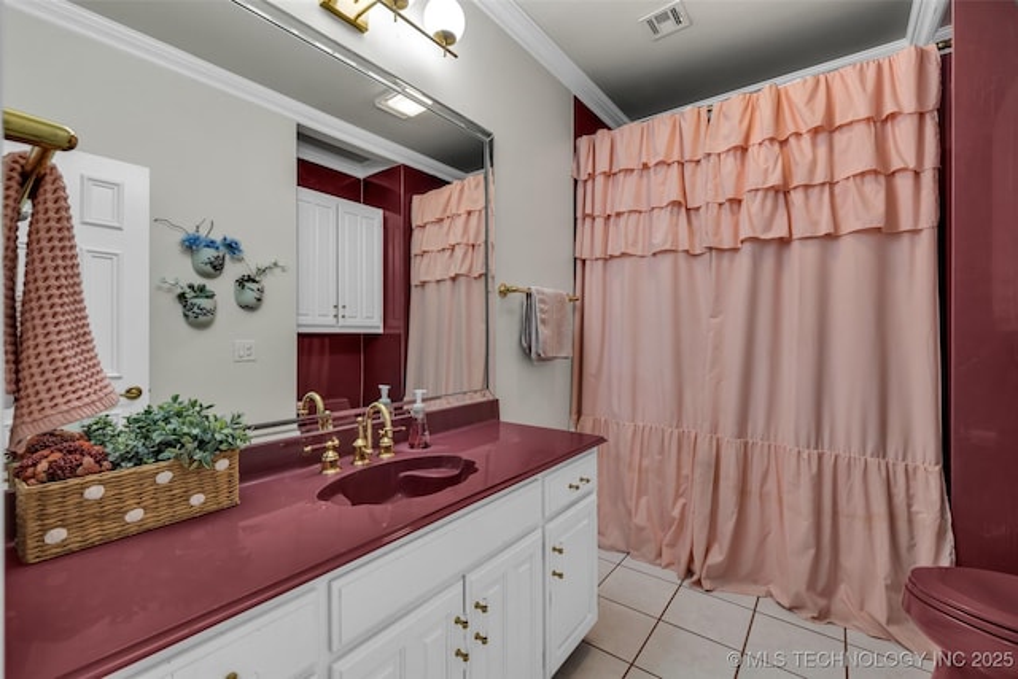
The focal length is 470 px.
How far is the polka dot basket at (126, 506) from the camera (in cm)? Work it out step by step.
Edge pixels: (15, 521), (240, 494)
True size ≈ 38.8 cm
Apparent size = √((240 - 15)² + (521 - 494)²) = 227 px
Depth = focal length · true size / apparent size = 470 · 38.8 / 227 = 80.3 cm
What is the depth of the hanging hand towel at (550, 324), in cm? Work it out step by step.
Edge pixels: (546, 288), (546, 360)
True size ≈ 31.9 cm
Apparent size = 360 - 288 = 72 px
Depth = focal length · true size / apparent size = 470 · 31.9 / 72 = 208.2 cm
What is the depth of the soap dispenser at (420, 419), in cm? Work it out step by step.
Edge pixels: (419, 388), (419, 449)
True size ≈ 19.2 cm
Apparent size = 449 - 388 = 61 px
Depth = focal length · true size / apparent size = 470 · 19.2 / 61 = 147.9 cm
